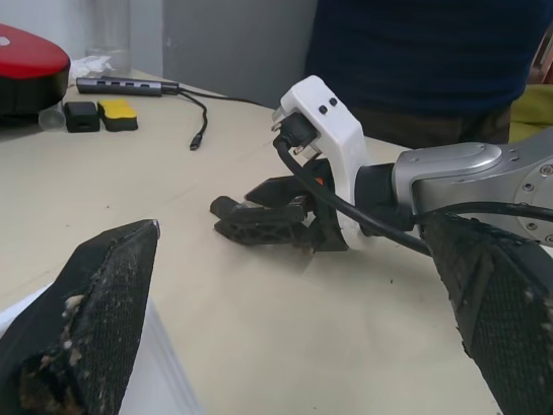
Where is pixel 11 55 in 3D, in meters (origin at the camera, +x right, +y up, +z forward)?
(-0.268, 0.155, 0.387)

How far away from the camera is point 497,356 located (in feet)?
0.25

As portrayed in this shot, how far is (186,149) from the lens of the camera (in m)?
0.45

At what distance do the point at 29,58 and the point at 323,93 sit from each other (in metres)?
0.34

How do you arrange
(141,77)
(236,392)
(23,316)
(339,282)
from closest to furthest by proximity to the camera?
(23,316)
(236,392)
(339,282)
(141,77)

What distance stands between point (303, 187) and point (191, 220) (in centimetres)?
9.8

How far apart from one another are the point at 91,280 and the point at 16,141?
422mm

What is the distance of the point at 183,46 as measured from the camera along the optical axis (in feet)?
2.73

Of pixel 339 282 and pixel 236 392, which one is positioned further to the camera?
pixel 339 282

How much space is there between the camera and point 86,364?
0.06 m

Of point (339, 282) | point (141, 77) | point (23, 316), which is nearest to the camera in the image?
point (23, 316)

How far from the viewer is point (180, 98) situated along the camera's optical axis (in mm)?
613

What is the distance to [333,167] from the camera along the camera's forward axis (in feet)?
0.81

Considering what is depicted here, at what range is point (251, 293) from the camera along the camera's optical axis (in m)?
0.26

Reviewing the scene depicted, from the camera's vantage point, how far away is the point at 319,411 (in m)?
0.20

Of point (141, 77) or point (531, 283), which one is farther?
point (141, 77)

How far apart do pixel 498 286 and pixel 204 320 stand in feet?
0.62

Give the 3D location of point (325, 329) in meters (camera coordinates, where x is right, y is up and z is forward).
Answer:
(0.029, -0.074, 0.244)

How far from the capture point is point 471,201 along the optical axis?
0.22 m

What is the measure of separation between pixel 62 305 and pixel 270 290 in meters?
0.21

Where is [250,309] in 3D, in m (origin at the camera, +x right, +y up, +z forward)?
(-0.016, -0.064, 0.249)

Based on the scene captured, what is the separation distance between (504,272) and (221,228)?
9.81 inches

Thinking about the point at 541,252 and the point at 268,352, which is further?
the point at 268,352
